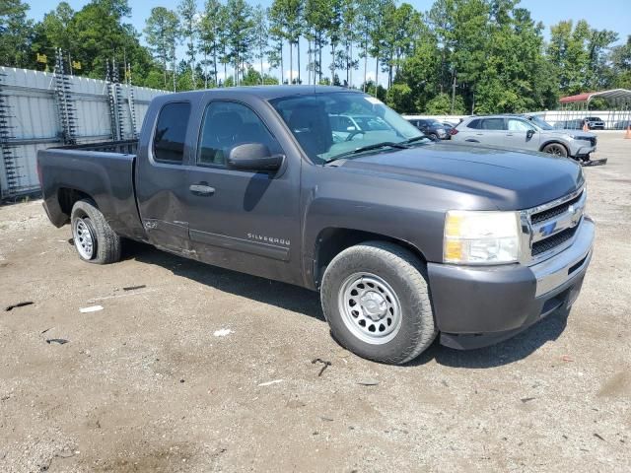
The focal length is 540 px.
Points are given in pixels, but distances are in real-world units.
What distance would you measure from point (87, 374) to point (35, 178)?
980 cm

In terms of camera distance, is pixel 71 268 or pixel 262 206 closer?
pixel 262 206

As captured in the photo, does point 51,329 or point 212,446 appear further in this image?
point 51,329

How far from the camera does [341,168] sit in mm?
3742

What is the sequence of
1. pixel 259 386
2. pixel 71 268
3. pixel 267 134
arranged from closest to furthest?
1. pixel 259 386
2. pixel 267 134
3. pixel 71 268

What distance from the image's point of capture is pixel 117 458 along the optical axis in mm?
2842

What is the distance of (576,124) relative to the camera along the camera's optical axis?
41.4 metres

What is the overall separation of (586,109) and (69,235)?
63047 mm

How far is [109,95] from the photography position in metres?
15.0

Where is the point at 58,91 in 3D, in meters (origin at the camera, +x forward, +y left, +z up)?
(12.69, 6.02, 3.41)

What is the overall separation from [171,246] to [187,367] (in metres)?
1.59

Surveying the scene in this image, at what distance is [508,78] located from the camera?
6769 cm

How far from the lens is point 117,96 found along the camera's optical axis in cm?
1533

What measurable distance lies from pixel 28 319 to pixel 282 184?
8.77ft

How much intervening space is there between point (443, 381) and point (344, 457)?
102 centimetres

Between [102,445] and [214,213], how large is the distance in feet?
6.77

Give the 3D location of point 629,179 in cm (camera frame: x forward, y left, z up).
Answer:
(1325, -769, 139)

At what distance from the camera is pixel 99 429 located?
10.2 feet

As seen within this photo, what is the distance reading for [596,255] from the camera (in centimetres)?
627

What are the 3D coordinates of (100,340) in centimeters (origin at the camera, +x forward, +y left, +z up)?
(430, 171, -83)

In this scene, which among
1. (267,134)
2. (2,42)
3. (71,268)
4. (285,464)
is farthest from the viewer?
(2,42)

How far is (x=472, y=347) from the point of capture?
134 inches

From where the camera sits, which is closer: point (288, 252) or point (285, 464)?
point (285, 464)
